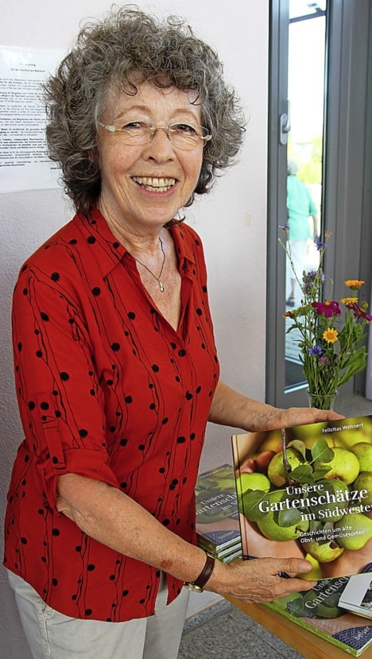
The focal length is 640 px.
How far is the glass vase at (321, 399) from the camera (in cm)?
175.0
